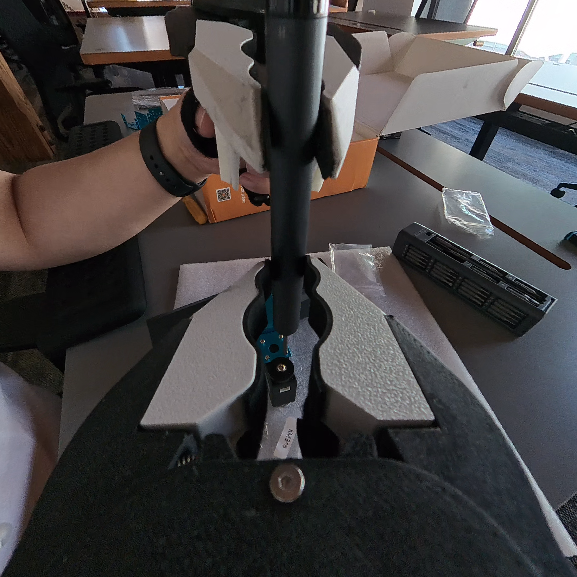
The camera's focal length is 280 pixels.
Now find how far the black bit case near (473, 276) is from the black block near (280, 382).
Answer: Around 24.6 cm
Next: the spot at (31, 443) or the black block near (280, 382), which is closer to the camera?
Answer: The black block near (280, 382)
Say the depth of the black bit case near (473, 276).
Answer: Around 30.8 cm
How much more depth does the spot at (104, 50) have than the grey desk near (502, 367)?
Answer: Around 78.4 cm
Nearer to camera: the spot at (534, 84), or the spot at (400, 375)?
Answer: The spot at (400, 375)
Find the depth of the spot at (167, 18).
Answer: Around 12.7 cm
